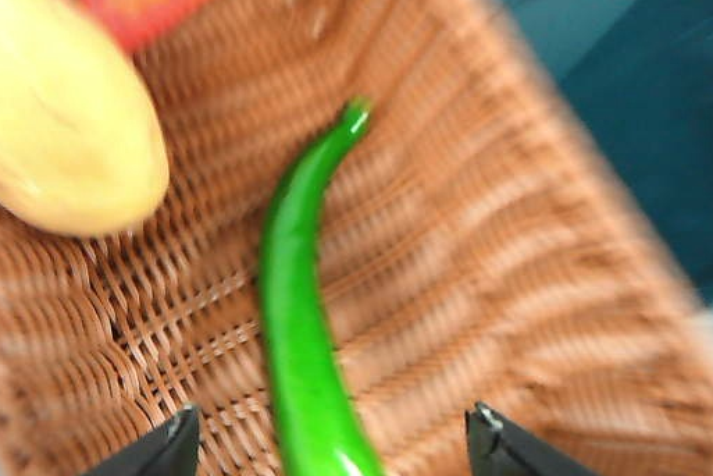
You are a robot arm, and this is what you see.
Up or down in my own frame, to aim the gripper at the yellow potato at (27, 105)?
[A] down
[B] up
B
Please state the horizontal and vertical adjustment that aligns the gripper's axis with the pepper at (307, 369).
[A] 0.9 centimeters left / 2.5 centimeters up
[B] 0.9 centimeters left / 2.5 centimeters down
B
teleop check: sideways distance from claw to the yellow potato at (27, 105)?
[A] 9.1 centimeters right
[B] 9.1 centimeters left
B
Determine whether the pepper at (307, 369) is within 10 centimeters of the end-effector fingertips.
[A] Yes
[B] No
A
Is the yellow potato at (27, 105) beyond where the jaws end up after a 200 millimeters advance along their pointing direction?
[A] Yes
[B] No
B
